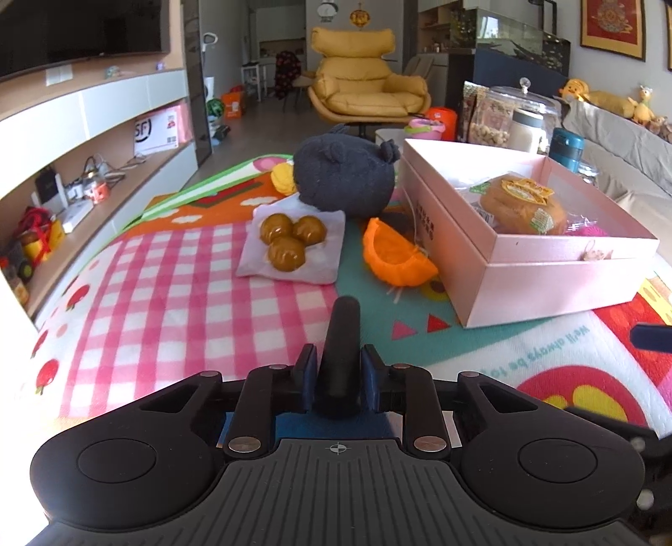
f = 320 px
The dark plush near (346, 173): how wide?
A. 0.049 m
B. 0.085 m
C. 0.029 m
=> B.
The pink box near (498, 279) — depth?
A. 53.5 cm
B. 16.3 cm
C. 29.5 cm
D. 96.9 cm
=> B.
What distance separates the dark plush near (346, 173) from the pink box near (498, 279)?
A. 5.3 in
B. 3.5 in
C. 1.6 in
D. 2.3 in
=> A.
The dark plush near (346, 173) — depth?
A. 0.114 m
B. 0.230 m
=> B.
